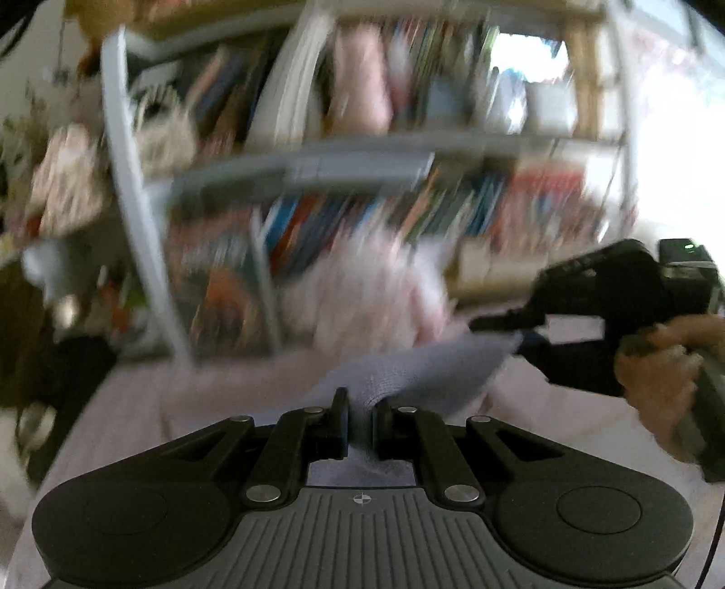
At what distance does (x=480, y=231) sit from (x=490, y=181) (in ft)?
0.362

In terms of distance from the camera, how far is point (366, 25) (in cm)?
43.2

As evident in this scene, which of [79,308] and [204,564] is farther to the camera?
[79,308]

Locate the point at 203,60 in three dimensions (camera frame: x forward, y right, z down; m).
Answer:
(0.420, -0.279, -0.439)

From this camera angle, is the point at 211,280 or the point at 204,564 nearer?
the point at 204,564

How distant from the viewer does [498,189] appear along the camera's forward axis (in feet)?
2.083

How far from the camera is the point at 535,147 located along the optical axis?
0.602m

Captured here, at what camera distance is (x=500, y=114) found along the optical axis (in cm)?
48.4

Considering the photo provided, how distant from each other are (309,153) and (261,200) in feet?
0.482

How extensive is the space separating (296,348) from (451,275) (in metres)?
0.335

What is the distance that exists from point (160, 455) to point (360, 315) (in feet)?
1.570

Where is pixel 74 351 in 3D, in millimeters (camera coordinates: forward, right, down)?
(495, -582, 79)

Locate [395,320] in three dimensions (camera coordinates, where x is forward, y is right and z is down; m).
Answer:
(0.537, 0.051, 0.013)

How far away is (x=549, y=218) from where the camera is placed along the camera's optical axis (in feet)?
2.098

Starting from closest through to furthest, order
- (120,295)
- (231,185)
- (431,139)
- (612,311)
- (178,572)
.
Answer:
(178,572) < (612,311) < (431,139) < (231,185) < (120,295)

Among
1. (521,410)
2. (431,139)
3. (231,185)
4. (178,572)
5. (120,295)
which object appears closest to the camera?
(178,572)

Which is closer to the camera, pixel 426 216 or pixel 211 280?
pixel 211 280

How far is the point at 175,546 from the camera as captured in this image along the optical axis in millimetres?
39

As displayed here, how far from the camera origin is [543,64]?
1.548ft

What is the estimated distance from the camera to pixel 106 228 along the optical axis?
2.372 feet

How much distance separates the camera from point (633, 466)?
25.6 cm

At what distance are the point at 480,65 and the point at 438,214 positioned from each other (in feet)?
1.024

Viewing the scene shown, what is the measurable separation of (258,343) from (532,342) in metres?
0.472
